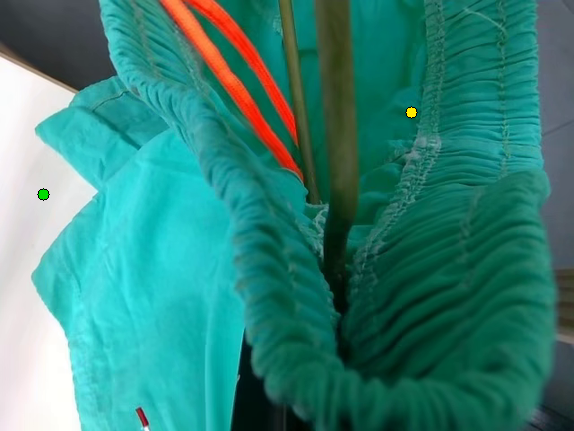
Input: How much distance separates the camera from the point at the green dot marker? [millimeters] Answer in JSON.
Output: {"answer_mm": 303}
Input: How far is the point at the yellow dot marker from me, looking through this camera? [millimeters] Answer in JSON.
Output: {"answer_mm": 129}
